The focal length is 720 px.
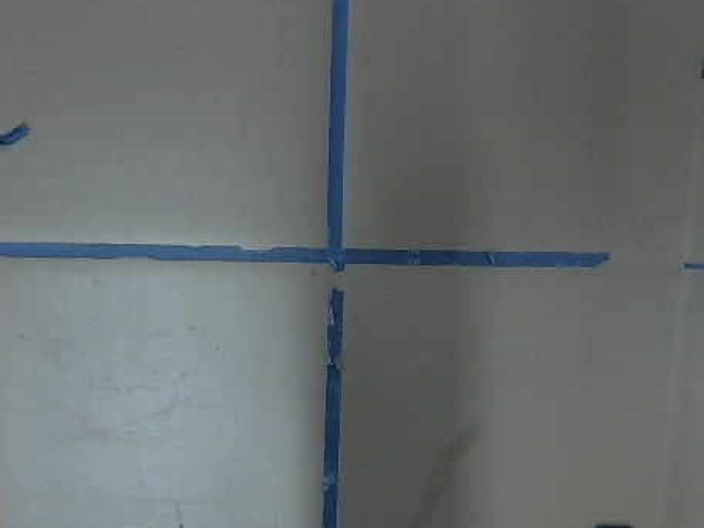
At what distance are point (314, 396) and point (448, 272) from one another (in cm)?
12.4

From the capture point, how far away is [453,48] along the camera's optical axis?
472 mm

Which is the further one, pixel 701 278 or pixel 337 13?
pixel 701 278

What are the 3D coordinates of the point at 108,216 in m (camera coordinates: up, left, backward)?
(0.031, 0.160, -0.464)

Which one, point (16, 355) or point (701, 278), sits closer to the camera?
point (16, 355)

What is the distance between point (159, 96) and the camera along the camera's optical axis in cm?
45.9

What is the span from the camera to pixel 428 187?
480mm

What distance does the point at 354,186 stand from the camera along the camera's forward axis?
1.559 ft

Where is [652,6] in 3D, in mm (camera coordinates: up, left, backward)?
(166, -194, -480)

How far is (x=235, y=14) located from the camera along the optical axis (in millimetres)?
458

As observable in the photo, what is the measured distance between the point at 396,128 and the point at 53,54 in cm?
22.4

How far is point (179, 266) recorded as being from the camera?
1.544 feet

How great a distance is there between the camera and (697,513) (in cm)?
51.9

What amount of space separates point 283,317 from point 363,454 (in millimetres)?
112

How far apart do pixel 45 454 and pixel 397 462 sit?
242 mm

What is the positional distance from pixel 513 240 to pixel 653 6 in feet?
0.57

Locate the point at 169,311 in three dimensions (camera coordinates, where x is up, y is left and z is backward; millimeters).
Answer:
(-32, 122, -473)

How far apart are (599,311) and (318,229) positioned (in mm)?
200

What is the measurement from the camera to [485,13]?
0.47 m

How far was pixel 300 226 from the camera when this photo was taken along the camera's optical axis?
47.5 centimetres
